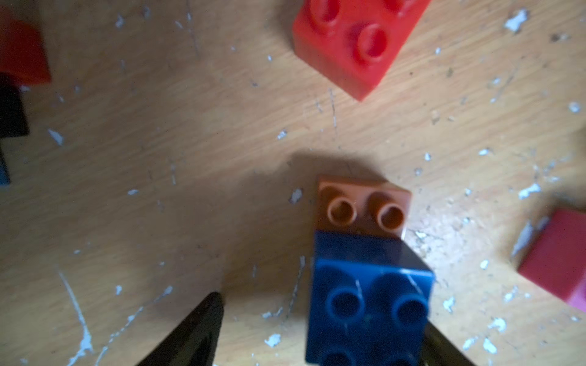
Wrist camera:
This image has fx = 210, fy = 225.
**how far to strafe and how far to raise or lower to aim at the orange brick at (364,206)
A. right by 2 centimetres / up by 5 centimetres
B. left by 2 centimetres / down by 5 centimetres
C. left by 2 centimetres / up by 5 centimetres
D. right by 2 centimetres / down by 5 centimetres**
A. right by 2 centimetres / up by 5 centimetres

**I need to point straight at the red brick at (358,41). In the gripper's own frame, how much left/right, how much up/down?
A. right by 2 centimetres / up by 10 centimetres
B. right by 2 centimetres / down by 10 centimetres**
A. right by 2 centimetres / up by 10 centimetres

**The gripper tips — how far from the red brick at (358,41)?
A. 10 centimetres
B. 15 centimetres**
A. 10 centimetres

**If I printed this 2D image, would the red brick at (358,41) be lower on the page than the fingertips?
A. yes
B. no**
B. no

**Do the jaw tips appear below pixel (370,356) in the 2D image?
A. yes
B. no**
B. no

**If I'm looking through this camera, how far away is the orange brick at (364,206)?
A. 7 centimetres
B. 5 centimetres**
A. 7 centimetres

